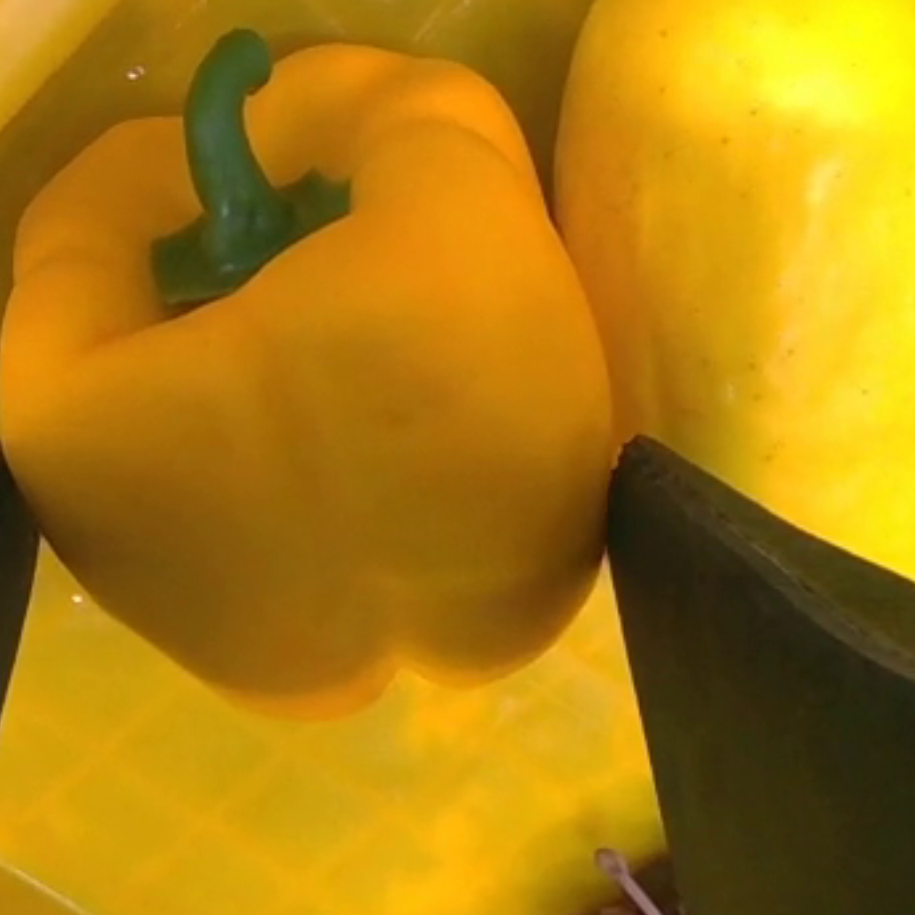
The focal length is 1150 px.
<question>Let me know whether the yellow bell pepper seen at (x=303, y=391) exceeds 5 cm in width. Yes or no?</question>
<answer>Yes.</answer>
<question>Quick one: depth of the yellow bell pepper seen at (x=303, y=391)? Reply in plain English.</question>
<answer>Relative to the camera, the yellow bell pepper seen at (x=303, y=391) sits at a depth of 11.2 cm.</answer>
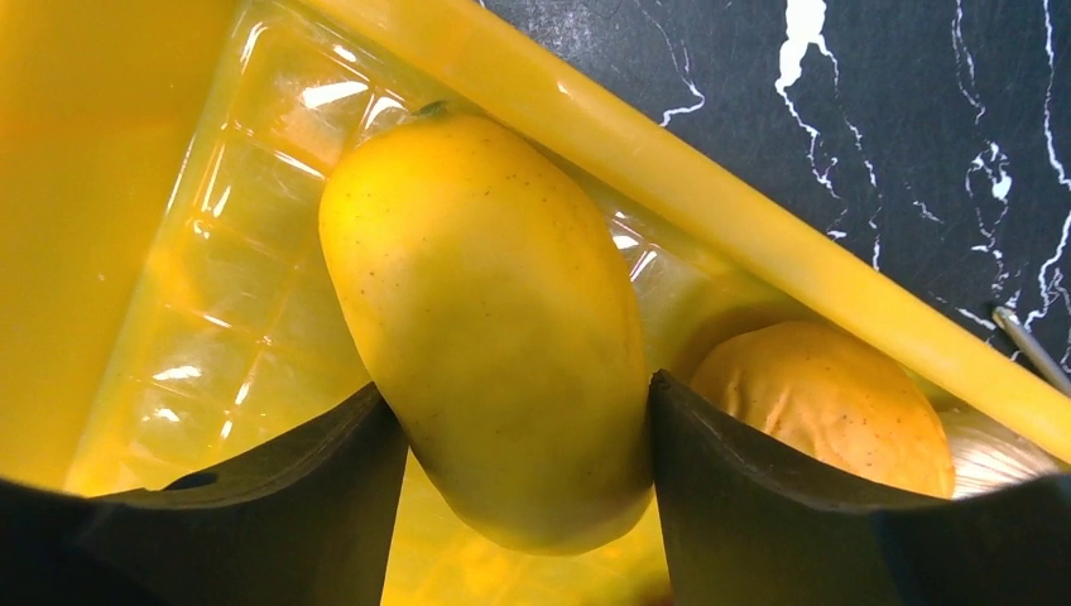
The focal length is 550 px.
<question>Let me know whether the yellow oval fruit seen at (x=478, y=268) exceeds 3 cm in width. Yes or no?</question>
<answer>Yes.</answer>
<question>Quick one: depth of the yellow tray seen at (x=217, y=352)? Reply in plain English.</question>
<answer>Relative to the camera, the yellow tray seen at (x=217, y=352) sits at a depth of 15.2 cm.</answer>
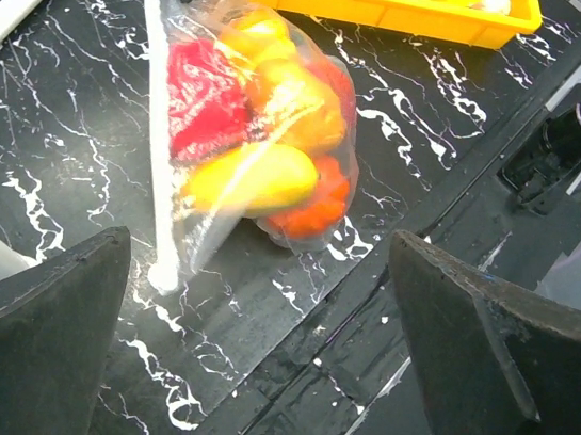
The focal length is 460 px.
<question>Let me know whether the yellow fruit seen at (x=258, y=179) exceeds 9 cm in width. Yes or no?</question>
<answer>No.</answer>
<question>Quick one: depth of the red-orange pepper seen at (x=302, y=222)? Reply in plain English.</question>
<answer>Relative to the camera, the red-orange pepper seen at (x=302, y=222) sits at a depth of 38.9 cm.</answer>
